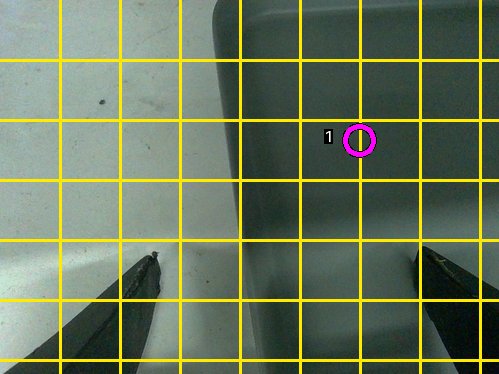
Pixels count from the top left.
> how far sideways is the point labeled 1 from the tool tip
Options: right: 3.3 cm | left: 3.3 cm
right: 3.3 cm
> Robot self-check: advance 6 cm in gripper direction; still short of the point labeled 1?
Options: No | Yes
No
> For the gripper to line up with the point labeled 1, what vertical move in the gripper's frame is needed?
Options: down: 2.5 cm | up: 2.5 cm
up: 2.5 cm
